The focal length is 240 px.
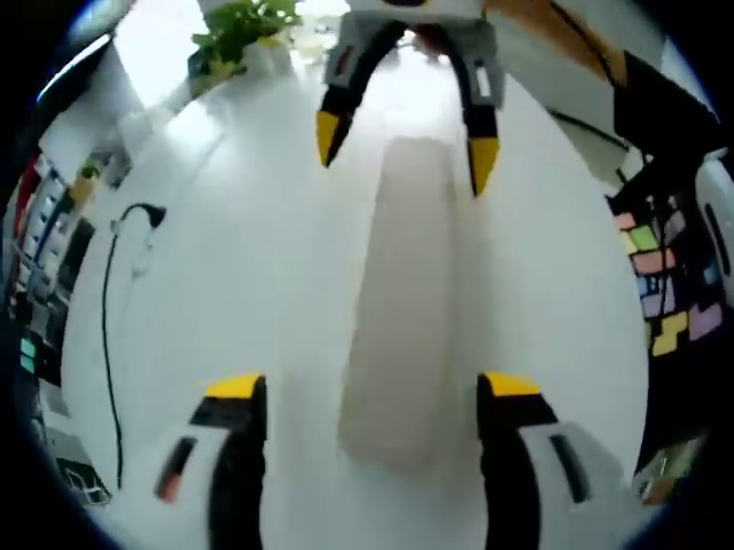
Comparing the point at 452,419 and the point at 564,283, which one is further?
the point at 564,283

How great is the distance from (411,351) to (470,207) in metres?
0.124

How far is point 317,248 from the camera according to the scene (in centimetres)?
18.4

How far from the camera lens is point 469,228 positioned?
174 millimetres

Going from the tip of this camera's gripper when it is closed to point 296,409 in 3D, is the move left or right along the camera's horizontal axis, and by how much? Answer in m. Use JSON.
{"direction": "left", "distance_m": 0.048}

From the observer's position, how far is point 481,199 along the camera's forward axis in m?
0.185

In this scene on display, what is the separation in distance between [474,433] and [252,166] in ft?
1.121

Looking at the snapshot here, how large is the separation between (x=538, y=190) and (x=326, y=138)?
0.200 m

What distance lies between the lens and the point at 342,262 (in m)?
0.175

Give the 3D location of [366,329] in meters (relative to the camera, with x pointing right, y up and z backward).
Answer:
(-0.005, -0.037, -0.150)

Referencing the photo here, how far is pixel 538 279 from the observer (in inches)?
5.87

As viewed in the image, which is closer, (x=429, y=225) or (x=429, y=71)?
(x=429, y=225)

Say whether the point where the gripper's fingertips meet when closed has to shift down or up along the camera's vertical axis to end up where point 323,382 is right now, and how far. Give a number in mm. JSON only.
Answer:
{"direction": "down", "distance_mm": 20}

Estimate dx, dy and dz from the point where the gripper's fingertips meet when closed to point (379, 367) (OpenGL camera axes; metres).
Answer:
(0.006, -0.008, -0.014)

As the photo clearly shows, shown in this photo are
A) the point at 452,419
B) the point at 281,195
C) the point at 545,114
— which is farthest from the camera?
the point at 545,114

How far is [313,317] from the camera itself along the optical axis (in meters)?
0.159

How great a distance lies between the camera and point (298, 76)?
1.391 feet

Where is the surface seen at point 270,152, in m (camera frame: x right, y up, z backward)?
(-0.132, 0.151, -0.260)

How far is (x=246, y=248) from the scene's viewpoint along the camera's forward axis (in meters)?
0.195

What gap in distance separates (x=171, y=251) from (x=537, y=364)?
0.376 metres

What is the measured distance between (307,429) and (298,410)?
0.014 m

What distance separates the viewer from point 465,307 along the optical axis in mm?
149

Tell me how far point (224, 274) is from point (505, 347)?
0.230 meters

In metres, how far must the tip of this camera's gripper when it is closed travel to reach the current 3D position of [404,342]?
0.030

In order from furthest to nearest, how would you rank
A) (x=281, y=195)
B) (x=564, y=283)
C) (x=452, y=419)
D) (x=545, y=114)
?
1. (x=545, y=114)
2. (x=281, y=195)
3. (x=564, y=283)
4. (x=452, y=419)

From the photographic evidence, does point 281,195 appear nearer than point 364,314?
No

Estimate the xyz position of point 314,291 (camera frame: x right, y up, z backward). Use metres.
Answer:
(-0.042, -0.014, -0.167)
